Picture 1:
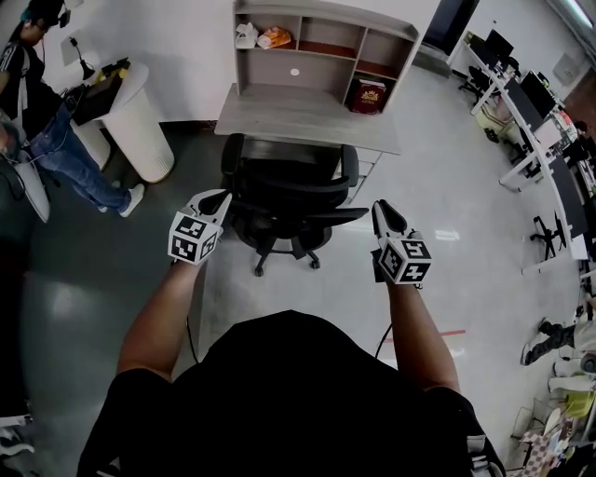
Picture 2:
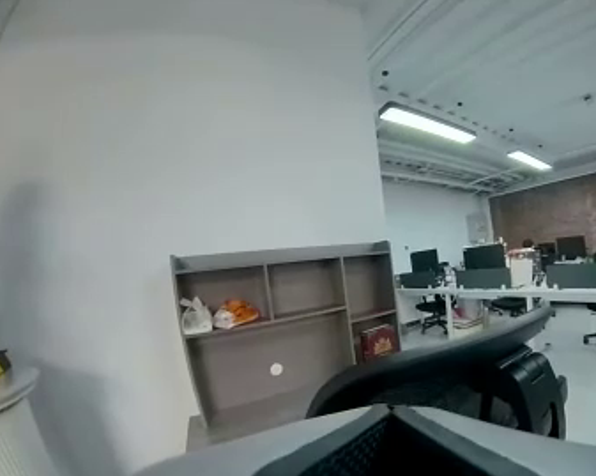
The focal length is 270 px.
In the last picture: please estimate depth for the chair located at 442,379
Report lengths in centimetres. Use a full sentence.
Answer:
Measured from the camera, the chair located at 442,379 is 17 cm away.
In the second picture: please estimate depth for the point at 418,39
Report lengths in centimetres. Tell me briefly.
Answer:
The depth of the point at 418,39 is 174 cm.
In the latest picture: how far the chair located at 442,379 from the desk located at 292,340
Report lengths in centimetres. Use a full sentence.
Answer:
Taking depth into account, the chair located at 442,379 and the desk located at 292,340 are 100 cm apart.
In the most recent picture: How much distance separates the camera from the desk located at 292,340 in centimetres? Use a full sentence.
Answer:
From the lens, the desk located at 292,340 is about 111 cm away.
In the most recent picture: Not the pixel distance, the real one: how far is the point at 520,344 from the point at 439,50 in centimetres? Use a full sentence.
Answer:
In the real scene, the point at 520,344 and the point at 439,50 are separated by 250 cm, point to point.
